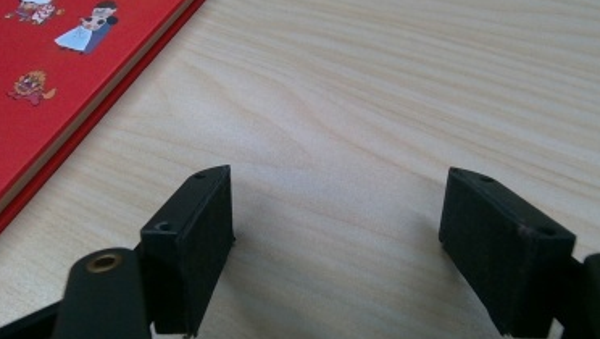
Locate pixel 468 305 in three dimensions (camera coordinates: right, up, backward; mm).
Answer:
(46, -38, -96)

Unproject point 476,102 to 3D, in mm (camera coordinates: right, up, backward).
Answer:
(68, 26, -133)

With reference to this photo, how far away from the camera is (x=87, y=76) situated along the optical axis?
12.6 cm

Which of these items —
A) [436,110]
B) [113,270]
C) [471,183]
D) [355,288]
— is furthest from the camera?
[436,110]

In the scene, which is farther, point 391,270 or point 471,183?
point 391,270

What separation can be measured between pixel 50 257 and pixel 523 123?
0.537ft

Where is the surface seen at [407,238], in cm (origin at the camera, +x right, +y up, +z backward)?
(3.3, -2.1, -10.6)

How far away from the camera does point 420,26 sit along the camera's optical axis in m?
0.155

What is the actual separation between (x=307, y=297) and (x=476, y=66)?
114 mm

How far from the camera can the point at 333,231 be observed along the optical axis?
10.8 cm

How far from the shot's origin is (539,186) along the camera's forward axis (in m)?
0.114

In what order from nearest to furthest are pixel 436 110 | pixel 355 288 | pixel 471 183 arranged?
pixel 471 183
pixel 355 288
pixel 436 110

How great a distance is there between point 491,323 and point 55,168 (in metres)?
0.143

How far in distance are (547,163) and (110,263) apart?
0.435 ft

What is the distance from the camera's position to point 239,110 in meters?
0.131

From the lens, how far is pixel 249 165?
0.392 feet

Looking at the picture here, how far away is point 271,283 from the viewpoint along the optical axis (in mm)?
100

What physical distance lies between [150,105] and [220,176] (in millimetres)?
67

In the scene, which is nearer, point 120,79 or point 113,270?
point 113,270

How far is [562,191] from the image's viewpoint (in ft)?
0.372

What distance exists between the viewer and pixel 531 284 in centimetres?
6.3

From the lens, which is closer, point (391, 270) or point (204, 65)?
point (391, 270)
